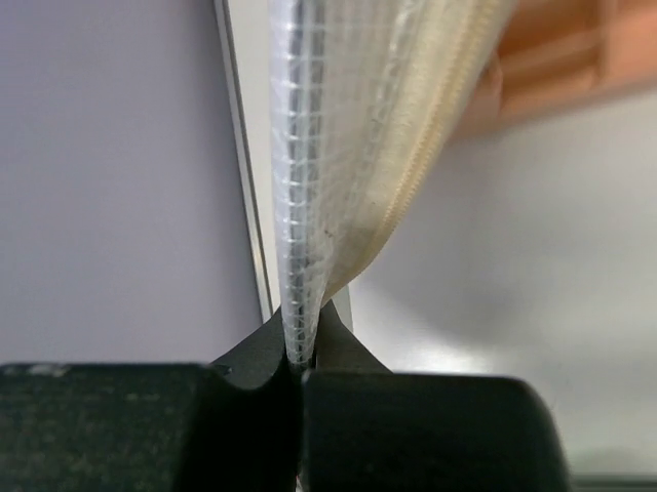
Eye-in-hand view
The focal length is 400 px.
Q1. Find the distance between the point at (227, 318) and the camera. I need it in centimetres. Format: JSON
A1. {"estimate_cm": 44.9}

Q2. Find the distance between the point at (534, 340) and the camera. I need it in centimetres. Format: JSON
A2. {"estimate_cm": 35.0}

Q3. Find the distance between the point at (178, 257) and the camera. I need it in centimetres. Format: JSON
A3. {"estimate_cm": 39.9}

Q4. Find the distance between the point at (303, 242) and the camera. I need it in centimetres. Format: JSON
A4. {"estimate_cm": 8.5}

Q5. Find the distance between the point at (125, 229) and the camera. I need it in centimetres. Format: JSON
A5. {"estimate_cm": 34.9}

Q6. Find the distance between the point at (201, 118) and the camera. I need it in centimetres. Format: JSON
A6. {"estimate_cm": 48.0}

